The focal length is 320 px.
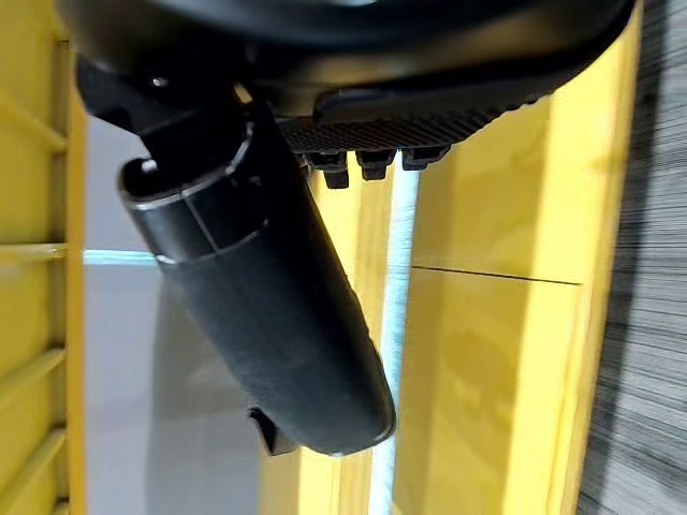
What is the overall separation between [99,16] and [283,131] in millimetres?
34

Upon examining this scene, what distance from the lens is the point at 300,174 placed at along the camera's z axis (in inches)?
2.62

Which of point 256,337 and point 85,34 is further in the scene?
point 256,337

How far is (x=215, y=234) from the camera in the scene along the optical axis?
0.193 feet

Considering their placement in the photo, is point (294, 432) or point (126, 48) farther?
point (294, 432)

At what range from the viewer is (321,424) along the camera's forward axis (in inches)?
3.15

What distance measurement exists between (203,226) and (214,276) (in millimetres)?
10

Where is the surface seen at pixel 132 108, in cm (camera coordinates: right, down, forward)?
(-3.6, -2.7, 5.7)

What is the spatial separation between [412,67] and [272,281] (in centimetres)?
4.5

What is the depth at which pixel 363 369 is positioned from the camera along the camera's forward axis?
3.13 inches

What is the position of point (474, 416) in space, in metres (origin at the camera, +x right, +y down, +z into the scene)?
(0.267, 0.306, 0.657)

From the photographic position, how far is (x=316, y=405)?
0.078 m

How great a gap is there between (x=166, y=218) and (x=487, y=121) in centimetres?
6.7

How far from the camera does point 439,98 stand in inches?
2.37

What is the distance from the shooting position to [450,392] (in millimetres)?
721

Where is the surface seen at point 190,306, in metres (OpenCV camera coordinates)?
(-0.033, 0.009, 0.072)

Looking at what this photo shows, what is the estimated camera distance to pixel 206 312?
7.0cm

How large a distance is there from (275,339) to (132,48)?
0.178 feet

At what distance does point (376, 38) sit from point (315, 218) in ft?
0.108

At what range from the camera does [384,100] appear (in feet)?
0.197

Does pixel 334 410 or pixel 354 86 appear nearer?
pixel 354 86
